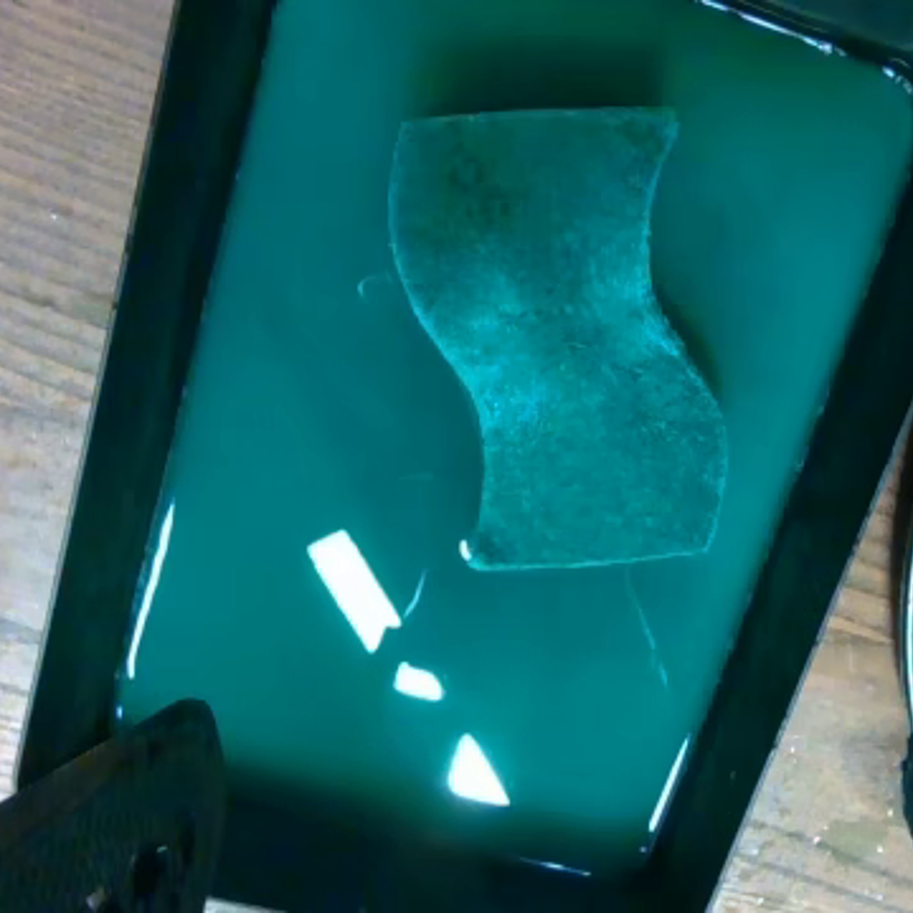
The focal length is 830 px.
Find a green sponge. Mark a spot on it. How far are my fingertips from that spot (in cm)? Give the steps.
Where the fingertips would meet: at (559, 749), depth: about 9.5 cm
Green sponge: at (523, 186), depth: about 19.3 cm
Ahead = object depth - fingertip depth = 19.3 - 9.5 = 9.8 cm
Right of the fingertips: about -0.9 cm
Down from the fingertips: about -9.7 cm
Straight-line distance = sqrt(ahead^2 + right^2 + down^2) = sqrt(9.8^2 + (-0.9)^2 + (-9.7)^2) = 13.8 cm
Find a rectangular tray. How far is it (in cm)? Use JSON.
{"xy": [297, 863], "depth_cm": 24.6}
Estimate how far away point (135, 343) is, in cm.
19.5
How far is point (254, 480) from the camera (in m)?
0.232
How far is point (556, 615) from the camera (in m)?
0.249
